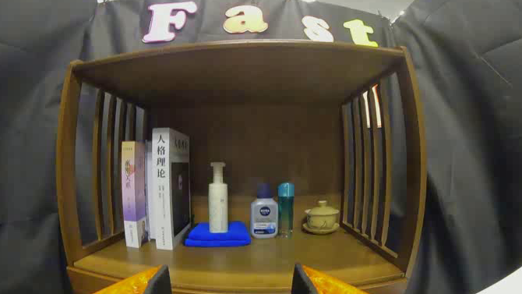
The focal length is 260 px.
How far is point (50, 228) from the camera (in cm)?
70.0
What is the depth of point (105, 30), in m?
0.989
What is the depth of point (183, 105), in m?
0.636
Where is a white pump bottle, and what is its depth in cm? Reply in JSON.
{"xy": [216, 188], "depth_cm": 55.9}
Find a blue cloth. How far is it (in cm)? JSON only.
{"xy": [202, 239], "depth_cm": 49.2}
